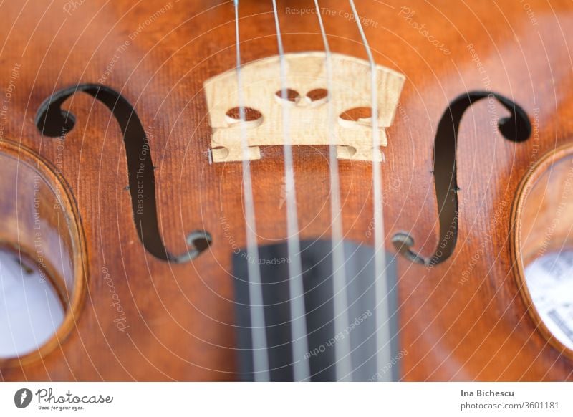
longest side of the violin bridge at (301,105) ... 41 millimeters
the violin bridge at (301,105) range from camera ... 184 millimeters
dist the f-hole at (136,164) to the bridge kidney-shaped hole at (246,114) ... 27 millimeters
